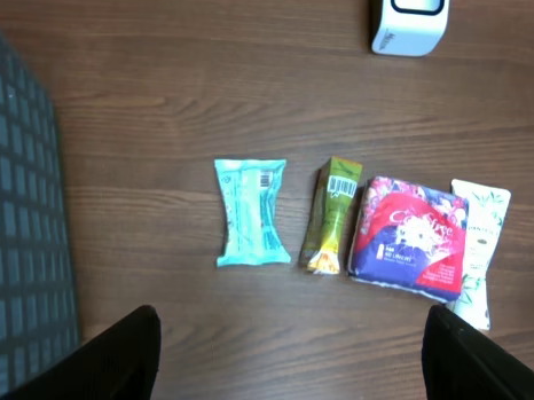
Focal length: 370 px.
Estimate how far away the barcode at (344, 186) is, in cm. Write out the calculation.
Real size: about 3.3 cm
Edges: (327, 184), (356, 188)
Apparent size = sqrt((356 - 327)^2 + (188 - 184)^2) = 29 px
Depth = focal length * real size / apparent size = 370 * 3.3 / 29 = 42.1 cm
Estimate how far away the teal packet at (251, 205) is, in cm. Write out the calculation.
Real size: about 12.7 cm
Edges: (251, 160), (253, 264)
Apparent size = sqrt((253 - 251)^2 + (264 - 160)^2) = 104 px
Depth = focal length * real size / apparent size = 370 * 12.7 / 104 = 45.2 cm
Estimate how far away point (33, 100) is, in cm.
37.0
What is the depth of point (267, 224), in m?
0.439
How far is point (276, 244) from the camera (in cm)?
43.7
